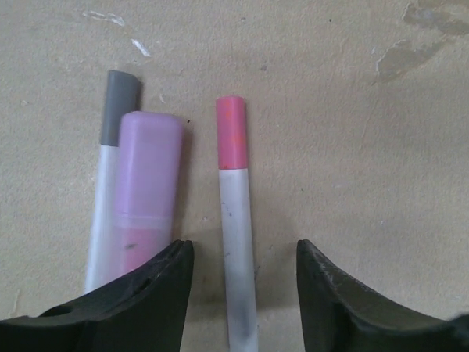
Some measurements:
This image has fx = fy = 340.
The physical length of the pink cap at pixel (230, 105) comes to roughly 3 cm.
